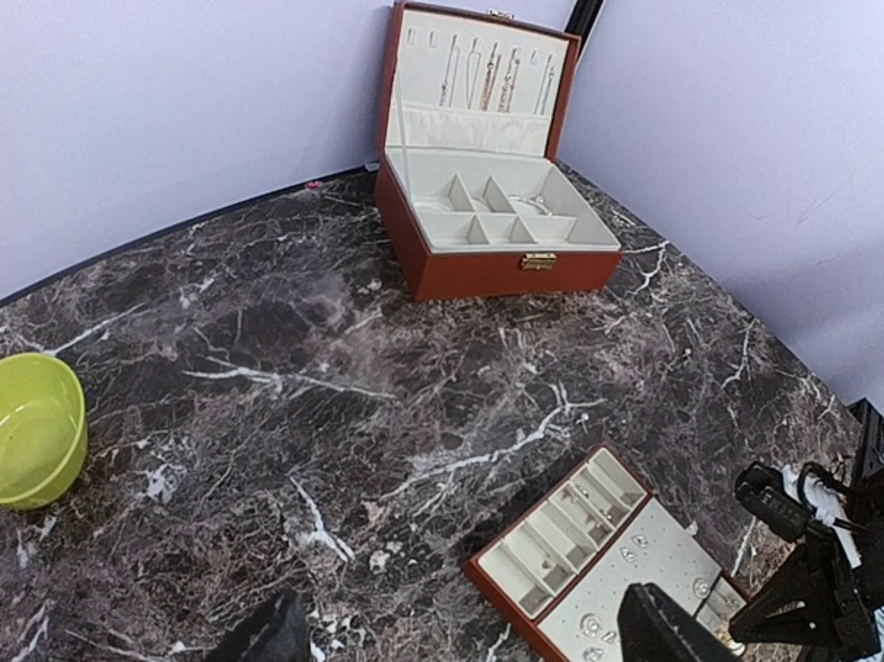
Query: is the lime-green round bowl at pixel [44, 423] left of the jaws
Answer yes or no.
Result: Yes
Query: Approach-axis distance from fingertips to the lime-green round bowl at pixel [44, 423], please. Use centimetres.
Result: ~16.6 cm
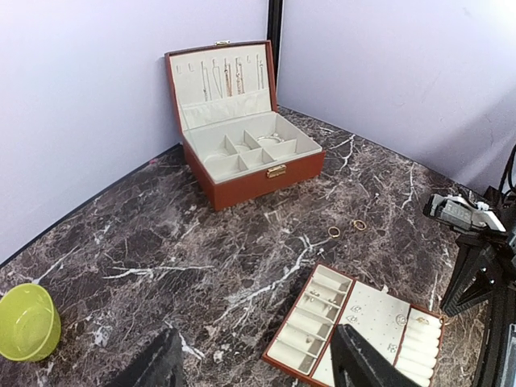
Query: is the lime-green bowl at pixel [29, 318] left of the jaws
Answer yes or no.
Result: Yes
Query: Approach-axis distance from fingertips to the lime-green bowl at pixel [29, 318], please. Use centimetres.
Result: ~12.0 cm
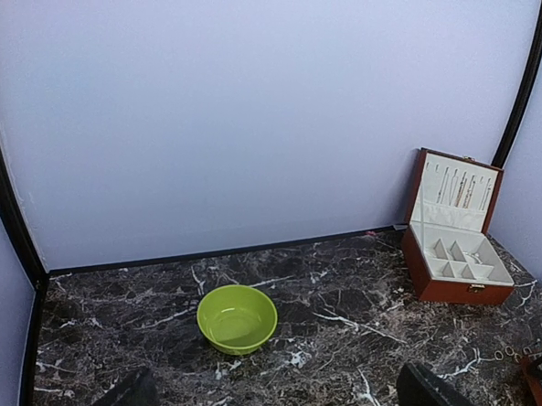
Query: is the lime-green bowl at pixel [236, 315] left of the jaws
Answer yes or no.
Result: Yes
Query: Approach-axis distance from fingertips to the lime-green bowl at pixel [236, 315], please. Use centimetres.
Result: ~30.4 cm
